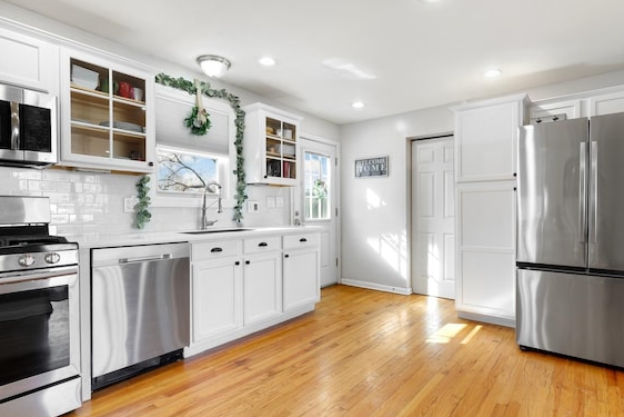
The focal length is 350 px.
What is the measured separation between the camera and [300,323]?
3.63 meters

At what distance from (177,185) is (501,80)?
11.4ft

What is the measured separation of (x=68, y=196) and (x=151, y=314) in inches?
41.7

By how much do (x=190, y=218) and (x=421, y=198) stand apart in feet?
9.99

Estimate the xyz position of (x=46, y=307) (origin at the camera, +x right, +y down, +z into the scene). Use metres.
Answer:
(-1.46, 0.55, 1.99)

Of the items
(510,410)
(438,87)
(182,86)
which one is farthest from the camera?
(438,87)

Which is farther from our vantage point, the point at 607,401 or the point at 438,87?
the point at 438,87

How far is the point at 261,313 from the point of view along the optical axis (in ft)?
10.7

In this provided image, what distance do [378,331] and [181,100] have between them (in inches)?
113

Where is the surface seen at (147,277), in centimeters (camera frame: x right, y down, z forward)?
(-113, 48, 247)

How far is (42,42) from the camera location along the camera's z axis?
232cm

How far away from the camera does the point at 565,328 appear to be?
270 centimetres

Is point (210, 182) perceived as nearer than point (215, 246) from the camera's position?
No

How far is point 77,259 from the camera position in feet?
6.88

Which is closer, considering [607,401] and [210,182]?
[607,401]

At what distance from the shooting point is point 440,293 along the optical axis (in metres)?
4.66

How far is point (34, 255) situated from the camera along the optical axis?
194cm

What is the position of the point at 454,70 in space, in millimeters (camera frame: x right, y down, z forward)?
(1410, -1357, 3436)

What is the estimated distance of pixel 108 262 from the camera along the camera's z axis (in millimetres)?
2282

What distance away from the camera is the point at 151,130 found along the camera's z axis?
286 cm

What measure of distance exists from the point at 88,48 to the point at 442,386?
333 centimetres

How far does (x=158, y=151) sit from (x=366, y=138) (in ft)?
10.1

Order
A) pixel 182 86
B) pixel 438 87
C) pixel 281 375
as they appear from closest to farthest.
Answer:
pixel 281 375, pixel 182 86, pixel 438 87
